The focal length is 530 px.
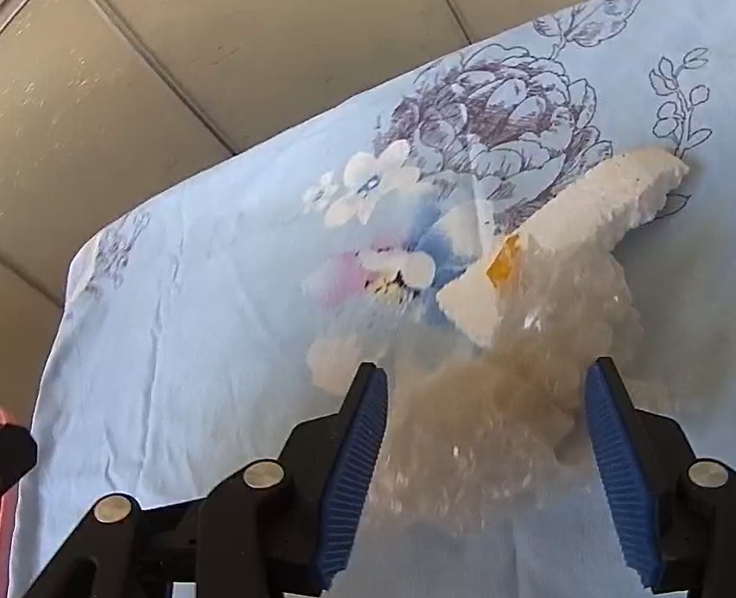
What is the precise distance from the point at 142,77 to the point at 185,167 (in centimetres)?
15.3

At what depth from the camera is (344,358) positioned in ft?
0.709

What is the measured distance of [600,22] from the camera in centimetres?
20.5

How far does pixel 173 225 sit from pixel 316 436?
28.5cm

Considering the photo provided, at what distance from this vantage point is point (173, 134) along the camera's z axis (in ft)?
2.329

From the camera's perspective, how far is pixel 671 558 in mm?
61

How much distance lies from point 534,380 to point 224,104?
2.289ft

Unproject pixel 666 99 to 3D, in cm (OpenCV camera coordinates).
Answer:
(11.9, -8.0, 18.0)

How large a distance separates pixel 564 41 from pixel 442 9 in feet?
1.968

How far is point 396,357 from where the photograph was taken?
0.662ft

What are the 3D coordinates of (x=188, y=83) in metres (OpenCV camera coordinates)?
(-0.262, -0.285, 0.671)

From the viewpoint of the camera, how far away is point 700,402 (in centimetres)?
12.8

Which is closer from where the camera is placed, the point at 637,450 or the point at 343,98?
the point at 637,450

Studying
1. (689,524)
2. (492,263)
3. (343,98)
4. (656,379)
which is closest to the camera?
(689,524)

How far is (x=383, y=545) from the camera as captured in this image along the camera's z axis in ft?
0.546

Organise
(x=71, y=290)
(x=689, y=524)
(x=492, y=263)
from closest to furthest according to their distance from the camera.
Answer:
(x=689, y=524), (x=492, y=263), (x=71, y=290)

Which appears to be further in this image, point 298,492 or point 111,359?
point 111,359

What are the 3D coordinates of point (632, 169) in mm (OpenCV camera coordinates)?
(88, -43, 159)

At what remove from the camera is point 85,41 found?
57.7cm

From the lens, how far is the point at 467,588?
0.471 ft

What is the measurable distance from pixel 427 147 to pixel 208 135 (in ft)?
1.878

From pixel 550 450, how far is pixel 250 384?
0.499 ft

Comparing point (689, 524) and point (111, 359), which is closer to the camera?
point (689, 524)
